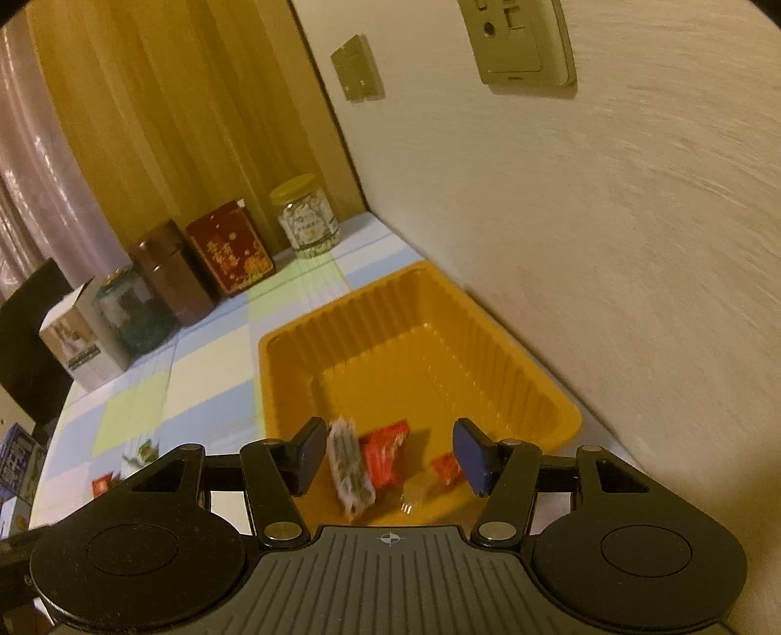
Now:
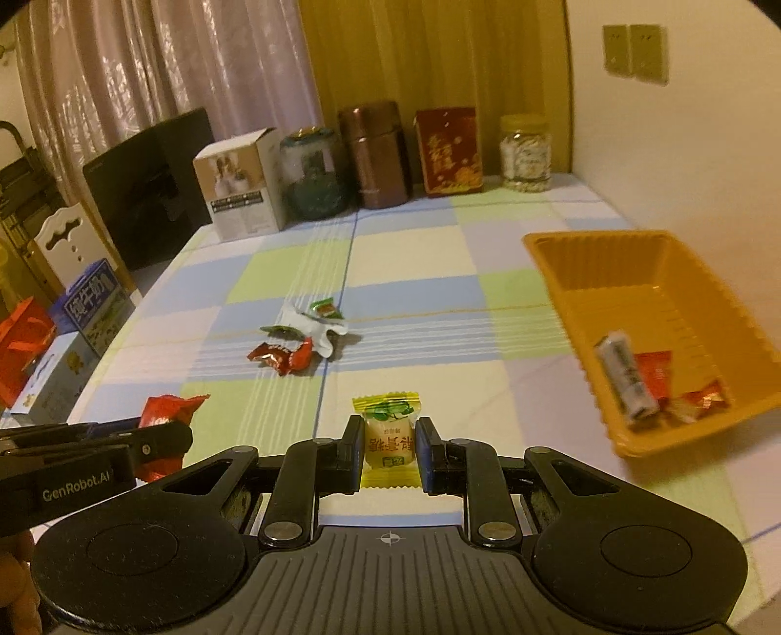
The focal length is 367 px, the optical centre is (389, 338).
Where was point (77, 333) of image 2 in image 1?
[16, 498]
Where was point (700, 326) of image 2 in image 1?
[469, 359]
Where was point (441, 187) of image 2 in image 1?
[237, 284]
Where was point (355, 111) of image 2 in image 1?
[141, 245]
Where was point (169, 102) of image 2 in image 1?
[32, 248]
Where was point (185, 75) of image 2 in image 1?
[38, 218]
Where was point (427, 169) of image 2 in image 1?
[217, 273]
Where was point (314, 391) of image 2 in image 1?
hidden
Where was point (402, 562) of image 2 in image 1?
on the gripper
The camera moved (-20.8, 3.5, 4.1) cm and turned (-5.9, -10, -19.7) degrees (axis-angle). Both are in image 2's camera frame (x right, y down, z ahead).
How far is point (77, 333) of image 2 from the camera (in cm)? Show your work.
In image 1: (16, 498)
Lens distortion: too large to triangulate
Depth by eye ≈ 68.2 cm
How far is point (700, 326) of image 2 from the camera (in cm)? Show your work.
In image 1: (469, 359)
Lens distortion: too large to triangulate
Depth by eye ≈ 29.1 cm
